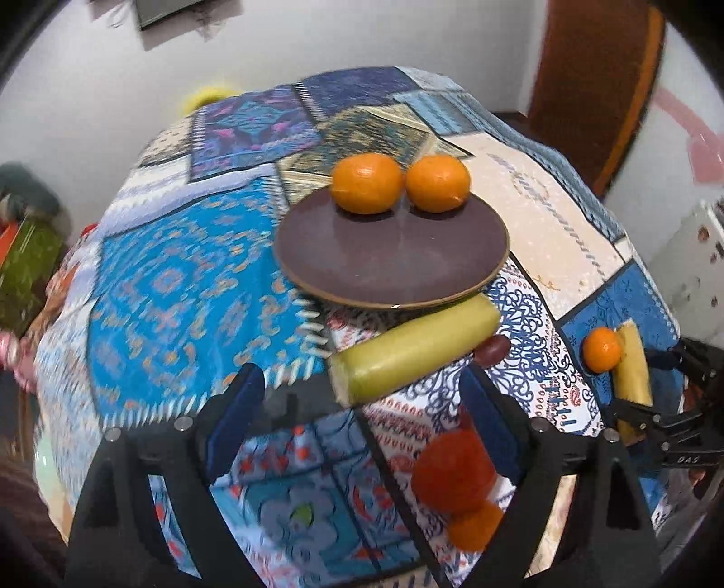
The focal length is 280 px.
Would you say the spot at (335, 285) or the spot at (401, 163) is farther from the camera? the spot at (401, 163)
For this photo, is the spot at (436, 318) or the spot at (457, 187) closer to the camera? the spot at (436, 318)
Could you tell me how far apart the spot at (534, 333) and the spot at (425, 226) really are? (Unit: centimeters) roughly 13 cm
